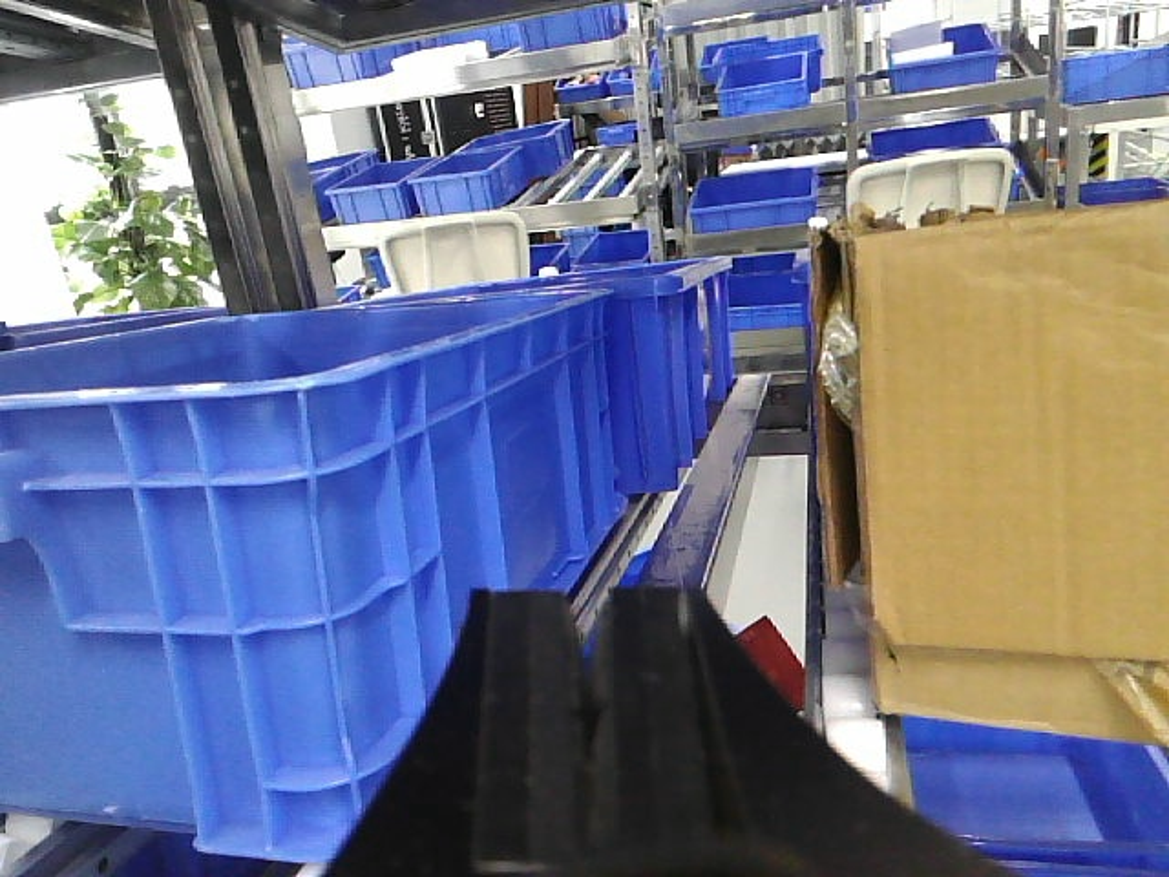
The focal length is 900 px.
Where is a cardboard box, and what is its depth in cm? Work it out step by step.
Pixel: (996, 488)
Edges: (990, 220), (990, 720)
Size in pixels = 720 − 220 = 500 px
Actual size ≈ 18.5 cm
Distance from the camera = focal length × actual size / size in pixels = 900 × 18.5 / 500 = 33.3 cm
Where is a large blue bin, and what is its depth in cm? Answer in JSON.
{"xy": [265, 507], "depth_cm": 27.6}
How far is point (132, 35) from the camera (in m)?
0.91
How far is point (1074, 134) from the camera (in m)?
2.42
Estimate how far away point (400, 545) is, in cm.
30.9
